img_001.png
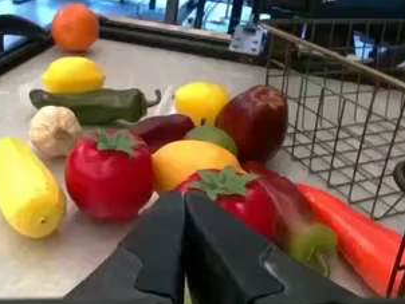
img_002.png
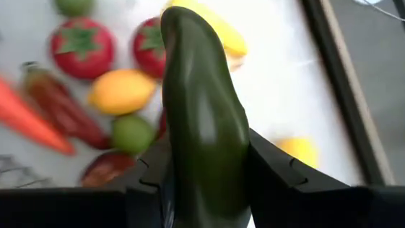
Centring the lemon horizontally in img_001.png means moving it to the right.
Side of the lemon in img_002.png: right.
